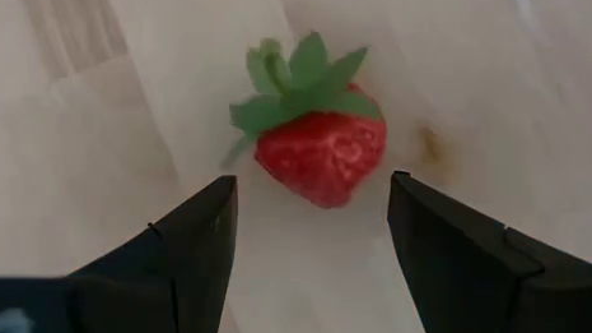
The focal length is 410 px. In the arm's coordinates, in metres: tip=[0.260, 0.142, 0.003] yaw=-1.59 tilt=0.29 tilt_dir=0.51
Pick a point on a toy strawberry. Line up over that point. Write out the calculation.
Toy strawberry: pixel (311, 120)
Going straight down, the gripper lands at: (311, 190)
Offset right in the image ≈ 0.000 m
Offset up in the image ≈ 0.018 m
Image right, in the arm's axes = (cos(yaw), sin(yaw)) = (cos(-1.59), sin(-1.59)) = (-0.019, -1.000)
Image up, in the arm's axes = (-sin(yaw), cos(yaw)) = (1.000, -0.019)
Move = offset right × image right + offset up × image up = 0.000 × (-0.019, -1.000) + 0.018 × (1.000, -0.019) = (0.018, 0.000) m
Target = tip + move = (0.260, 0.142) + (0.018, 0.000) = (0.278, 0.142) m
Length of the move = √(0.018² + 0.000²) = 0.018 m
Already lined up (within 0.02 m)? 0.018 < 0.02, so yes
